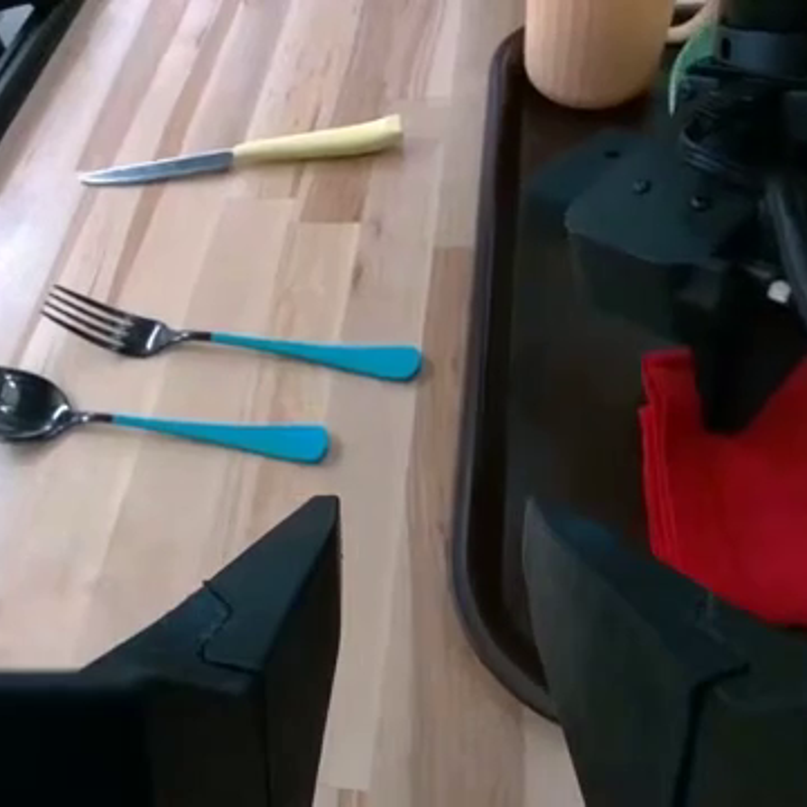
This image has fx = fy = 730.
Moving forward 100 millimetres along where it's aimed, does the hand stay short of the tray at column 552, row 404? (yes/no) Answer: Yes.
how much to nudge the hand left or right for the tray at column 552, row 404 Answer: 71 millimetres to the right or so.
